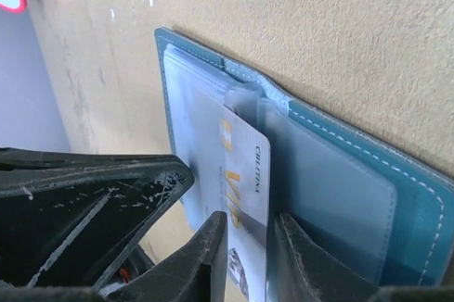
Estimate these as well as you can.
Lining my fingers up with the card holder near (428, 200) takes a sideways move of 0.042 meters right.
